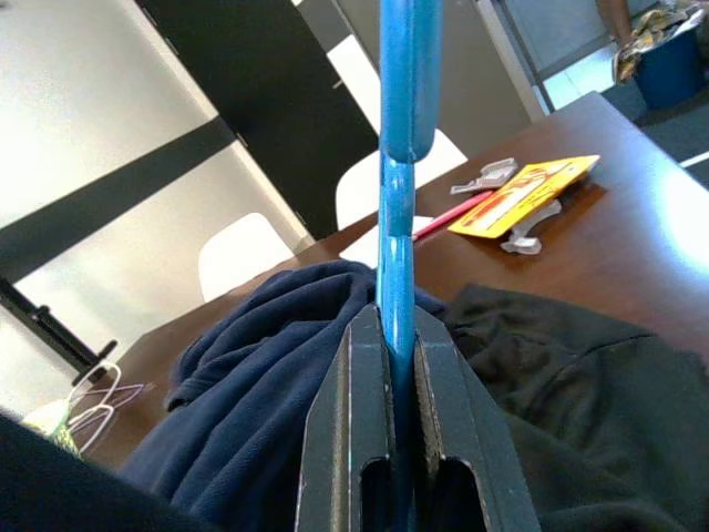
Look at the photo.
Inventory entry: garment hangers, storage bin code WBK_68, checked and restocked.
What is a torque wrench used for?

It tightens a bolt or nut to a specific torque.

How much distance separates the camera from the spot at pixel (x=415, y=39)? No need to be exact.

0.08 m

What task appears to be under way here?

Handling a hanger, probably to hang clothes

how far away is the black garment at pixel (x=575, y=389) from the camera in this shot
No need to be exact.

0.23 m

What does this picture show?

A gripper holds a shiny blue hanger-like object over a brown table with dark garments, a yellow card and other small items on it, with white chairs behind.

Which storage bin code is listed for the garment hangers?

WBK_68

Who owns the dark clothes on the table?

Can't tell from the photo

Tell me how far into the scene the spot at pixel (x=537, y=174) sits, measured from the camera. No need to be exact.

0.47 m

